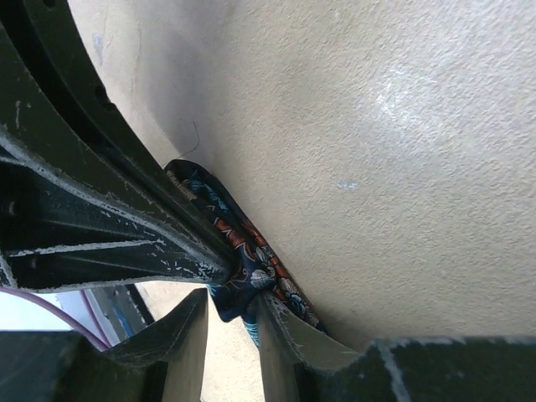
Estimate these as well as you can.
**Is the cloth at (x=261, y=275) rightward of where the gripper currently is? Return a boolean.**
true

